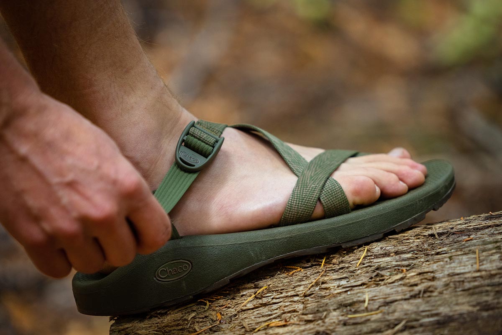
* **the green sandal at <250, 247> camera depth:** 0.343 meters.
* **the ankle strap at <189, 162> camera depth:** 0.354 meters.
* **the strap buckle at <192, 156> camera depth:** 0.359 meters.
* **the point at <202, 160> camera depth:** 0.358 meters.
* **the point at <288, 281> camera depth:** 0.344 meters.
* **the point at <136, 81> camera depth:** 0.353 meters.
